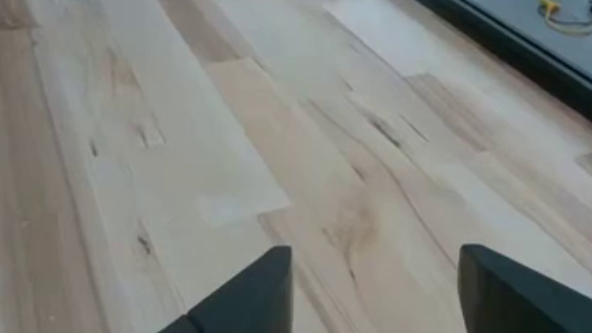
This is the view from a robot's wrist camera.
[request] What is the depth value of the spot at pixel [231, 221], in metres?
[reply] ~0.262 m.
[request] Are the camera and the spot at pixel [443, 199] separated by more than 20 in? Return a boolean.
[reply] False
